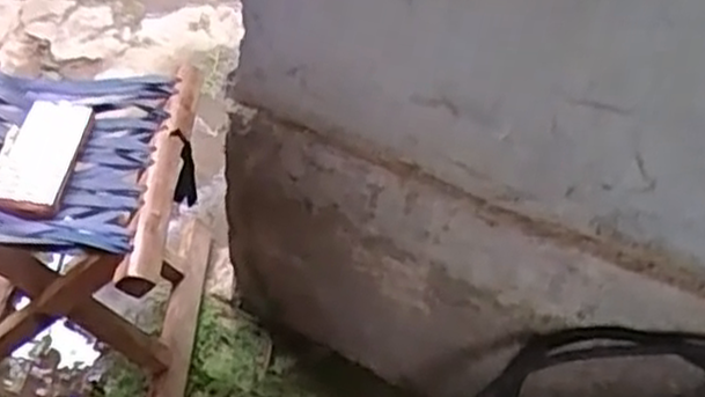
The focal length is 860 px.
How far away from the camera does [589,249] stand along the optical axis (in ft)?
2.198

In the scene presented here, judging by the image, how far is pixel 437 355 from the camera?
80.8 centimetres

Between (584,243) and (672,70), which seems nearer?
(672,70)

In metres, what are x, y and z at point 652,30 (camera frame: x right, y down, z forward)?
(0.181, -0.104, 0.557)

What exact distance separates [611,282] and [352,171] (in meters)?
0.212

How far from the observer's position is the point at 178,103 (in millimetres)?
757

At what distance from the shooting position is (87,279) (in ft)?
2.289

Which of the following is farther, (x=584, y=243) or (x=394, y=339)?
(x=394, y=339)

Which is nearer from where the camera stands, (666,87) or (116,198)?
(666,87)

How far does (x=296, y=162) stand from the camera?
73.4 cm

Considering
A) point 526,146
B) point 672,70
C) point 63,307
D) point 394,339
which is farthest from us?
point 394,339

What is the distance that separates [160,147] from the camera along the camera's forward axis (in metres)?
0.717

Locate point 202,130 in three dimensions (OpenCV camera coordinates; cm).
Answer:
(-19.1, -8.7, 107.9)

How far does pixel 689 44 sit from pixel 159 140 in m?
0.404

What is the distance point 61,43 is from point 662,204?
871 millimetres

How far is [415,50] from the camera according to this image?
65.1cm

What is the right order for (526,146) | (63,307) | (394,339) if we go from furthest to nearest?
(394,339), (63,307), (526,146)

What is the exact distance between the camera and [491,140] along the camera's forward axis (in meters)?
0.667

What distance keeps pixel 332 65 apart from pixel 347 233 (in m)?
0.156

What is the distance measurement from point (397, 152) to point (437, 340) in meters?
0.194

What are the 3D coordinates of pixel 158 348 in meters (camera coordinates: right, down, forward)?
(-0.187, 0.144, 0.818)

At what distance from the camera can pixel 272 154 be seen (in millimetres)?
738

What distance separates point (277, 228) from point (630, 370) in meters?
0.313
